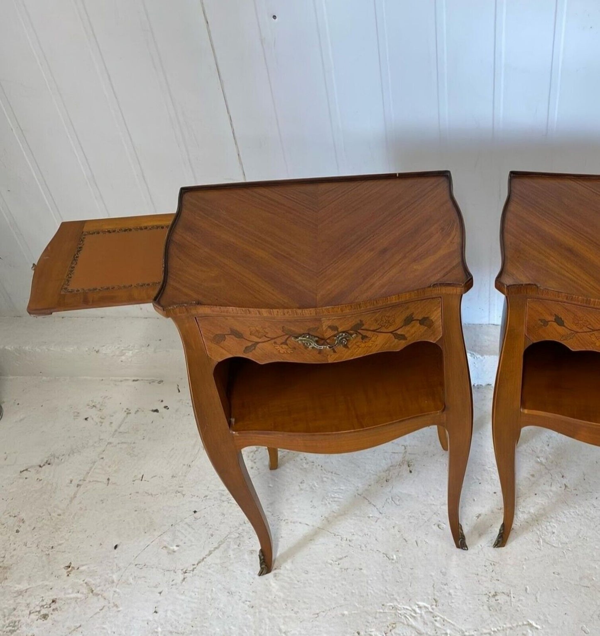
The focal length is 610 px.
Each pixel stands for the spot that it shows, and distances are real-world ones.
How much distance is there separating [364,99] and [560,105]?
0.40 metres

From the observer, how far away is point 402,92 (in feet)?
4.20

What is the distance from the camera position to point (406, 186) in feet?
3.67

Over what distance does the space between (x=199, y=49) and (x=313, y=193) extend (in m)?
0.43

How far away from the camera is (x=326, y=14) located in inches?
47.1

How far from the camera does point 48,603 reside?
51.5 inches

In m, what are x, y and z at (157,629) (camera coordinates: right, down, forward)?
(-0.29, 0.63, 1.24)

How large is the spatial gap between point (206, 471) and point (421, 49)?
1084 millimetres

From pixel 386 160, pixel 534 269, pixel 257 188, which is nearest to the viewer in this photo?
pixel 534 269

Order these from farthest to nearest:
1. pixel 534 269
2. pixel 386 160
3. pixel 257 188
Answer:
1. pixel 386 160
2. pixel 257 188
3. pixel 534 269

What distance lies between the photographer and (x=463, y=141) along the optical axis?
133cm

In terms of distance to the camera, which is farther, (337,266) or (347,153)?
(347,153)

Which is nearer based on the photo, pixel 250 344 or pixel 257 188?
pixel 250 344

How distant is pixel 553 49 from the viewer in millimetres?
1170

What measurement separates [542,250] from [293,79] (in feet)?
2.16

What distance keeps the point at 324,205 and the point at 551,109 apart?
0.54 m

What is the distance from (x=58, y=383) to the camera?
1.88 meters

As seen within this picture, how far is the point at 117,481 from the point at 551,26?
1.40 meters

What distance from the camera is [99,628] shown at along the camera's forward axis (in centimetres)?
125

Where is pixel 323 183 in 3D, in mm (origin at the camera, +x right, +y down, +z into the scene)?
(44, -256, 1165)

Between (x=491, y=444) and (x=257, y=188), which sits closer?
(x=257, y=188)

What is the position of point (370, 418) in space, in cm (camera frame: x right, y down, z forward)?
(12, 17, 106)

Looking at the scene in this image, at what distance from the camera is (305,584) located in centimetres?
128
